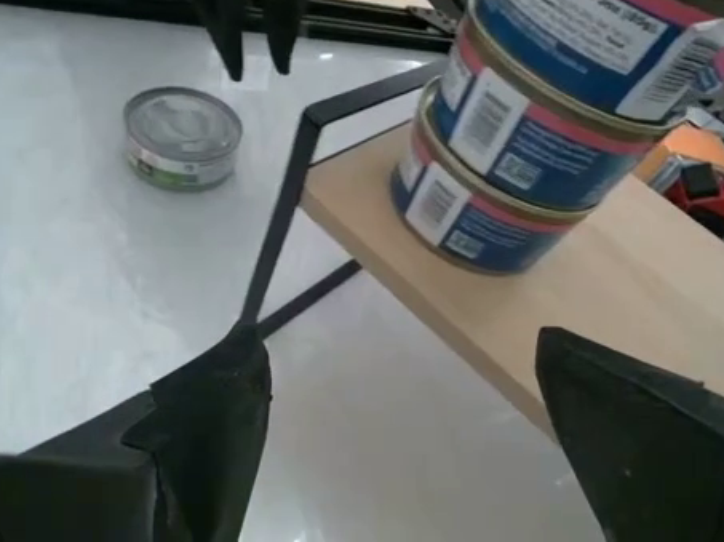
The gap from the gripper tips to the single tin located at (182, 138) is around 34.7 centimeters.
